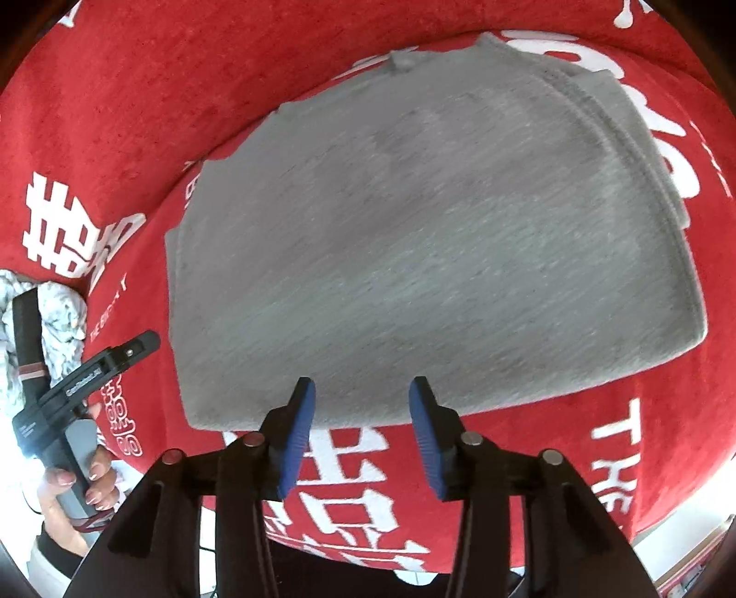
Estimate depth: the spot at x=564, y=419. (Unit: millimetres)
140
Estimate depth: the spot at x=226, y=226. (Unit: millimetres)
259
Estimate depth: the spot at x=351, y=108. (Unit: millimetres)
222
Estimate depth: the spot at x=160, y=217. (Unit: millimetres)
359
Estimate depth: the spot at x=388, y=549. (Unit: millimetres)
186
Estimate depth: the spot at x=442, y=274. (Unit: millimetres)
174
